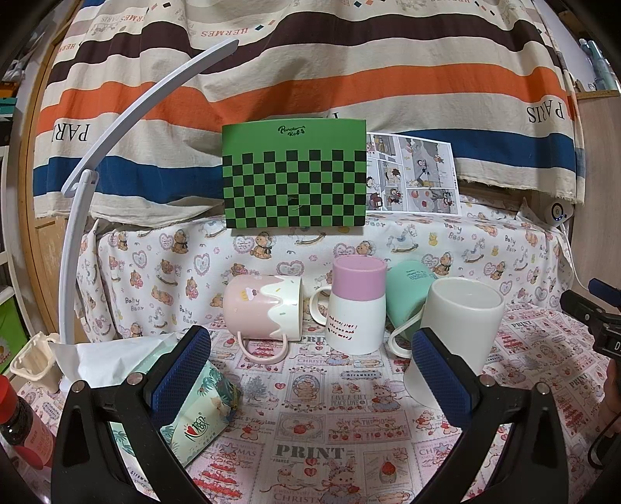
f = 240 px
Operator: Which is closer to where the photo was taken from, the point at (325, 78) or the point at (340, 171)? Return JSON.
Robot: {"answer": "point at (340, 171)"}
Operator: Which is closer to where the photo was taken from, the point at (352, 235) or the point at (463, 384)? Return JSON.
Robot: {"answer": "point at (463, 384)"}
Operator: Is the point at (191, 239) less than 10 cm from the camera? Return JSON.
Robot: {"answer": false}
Operator: Distance from the point at (340, 171) to the point at (191, 239)? Give it in cm. Return JSON.
Robot: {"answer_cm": 22.7}
Operator: Depth to the point at (424, 75), please. Give it in cm. Return JSON.
Robot: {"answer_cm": 32.4}
Operator: depth from camera for the point at (174, 303)
Give it in cm. Return JSON.
Robot: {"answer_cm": 34.6}
